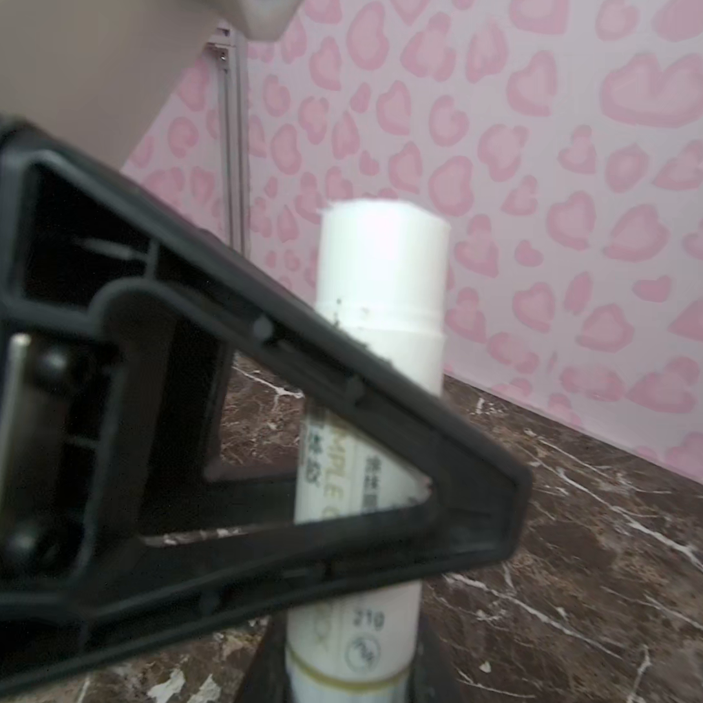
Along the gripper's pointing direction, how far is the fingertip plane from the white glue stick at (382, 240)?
Roughly 11 millimetres
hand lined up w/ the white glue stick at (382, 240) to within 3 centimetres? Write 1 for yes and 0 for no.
0
